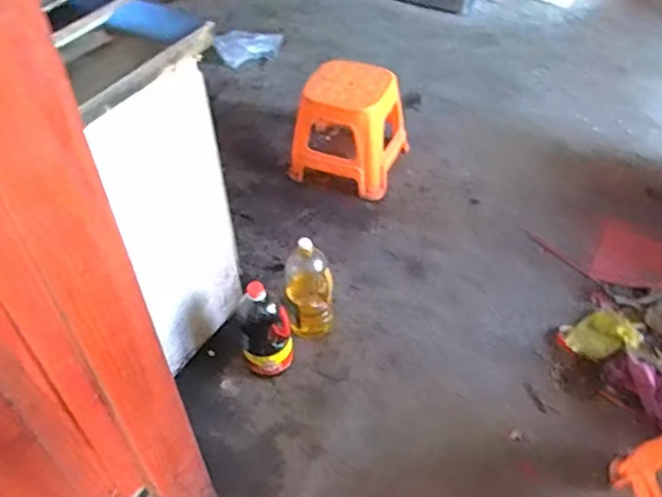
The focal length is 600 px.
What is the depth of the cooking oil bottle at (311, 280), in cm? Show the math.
Opposite edges: (307, 237), (307, 336)
Real span ~ 23.9 cm
Span in pixels = 336 - 237 = 99 px
Distance = focal length * real span / span in pixels = 600 * 23.9 / 99 = 144.8 cm
